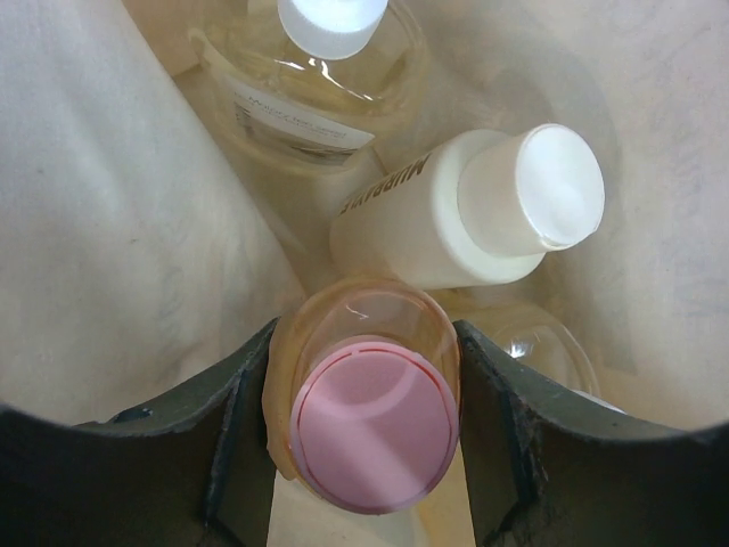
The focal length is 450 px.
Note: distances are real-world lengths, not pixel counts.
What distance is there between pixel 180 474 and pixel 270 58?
127 mm

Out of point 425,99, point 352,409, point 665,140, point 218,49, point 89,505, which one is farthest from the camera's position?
point 425,99

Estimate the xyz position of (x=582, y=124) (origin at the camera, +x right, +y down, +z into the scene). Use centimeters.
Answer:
(9.4, -6.6, 19.6)

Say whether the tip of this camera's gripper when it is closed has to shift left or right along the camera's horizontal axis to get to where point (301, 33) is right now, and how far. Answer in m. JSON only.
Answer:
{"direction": "left", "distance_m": 0.021}

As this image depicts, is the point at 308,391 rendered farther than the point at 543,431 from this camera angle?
Yes

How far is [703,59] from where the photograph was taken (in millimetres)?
150

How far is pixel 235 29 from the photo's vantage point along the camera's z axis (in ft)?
0.468

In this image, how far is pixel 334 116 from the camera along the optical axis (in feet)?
0.534

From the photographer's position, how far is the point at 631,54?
163mm

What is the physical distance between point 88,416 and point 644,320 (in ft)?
0.734

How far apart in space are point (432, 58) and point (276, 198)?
12.9cm

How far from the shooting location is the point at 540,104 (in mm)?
204

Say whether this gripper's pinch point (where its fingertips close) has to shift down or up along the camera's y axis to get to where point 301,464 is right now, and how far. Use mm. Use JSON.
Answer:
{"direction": "down", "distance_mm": 21}

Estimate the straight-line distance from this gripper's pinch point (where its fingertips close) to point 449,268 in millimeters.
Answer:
50

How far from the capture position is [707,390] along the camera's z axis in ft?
0.589

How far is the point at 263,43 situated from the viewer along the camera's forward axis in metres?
0.141

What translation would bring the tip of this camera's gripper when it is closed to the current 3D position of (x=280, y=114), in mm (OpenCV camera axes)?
(-35, -80, 21)

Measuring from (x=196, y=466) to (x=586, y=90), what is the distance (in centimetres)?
19.6

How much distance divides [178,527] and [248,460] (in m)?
0.029

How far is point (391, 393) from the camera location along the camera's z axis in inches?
3.68

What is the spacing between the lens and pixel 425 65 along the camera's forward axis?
176 mm

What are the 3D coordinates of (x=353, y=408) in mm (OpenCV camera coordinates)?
(-3, 28, 93)

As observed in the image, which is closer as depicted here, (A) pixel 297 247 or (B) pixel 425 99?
(B) pixel 425 99

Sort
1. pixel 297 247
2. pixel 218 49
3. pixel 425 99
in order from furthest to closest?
pixel 297 247, pixel 425 99, pixel 218 49

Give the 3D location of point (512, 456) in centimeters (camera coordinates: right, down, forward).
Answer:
(2.6, 3.4, 8.2)

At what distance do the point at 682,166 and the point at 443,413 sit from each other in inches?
5.86

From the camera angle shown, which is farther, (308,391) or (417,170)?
(417,170)
